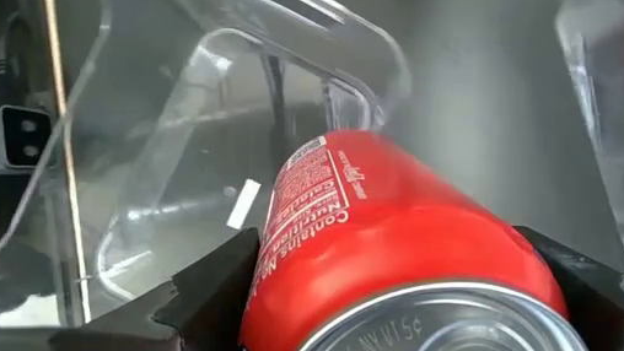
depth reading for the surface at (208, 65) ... 12 inches.
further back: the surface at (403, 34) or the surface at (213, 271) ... The surface at (403, 34).
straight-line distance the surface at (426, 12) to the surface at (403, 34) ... 1 inch.
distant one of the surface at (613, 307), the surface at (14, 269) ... The surface at (14, 269).
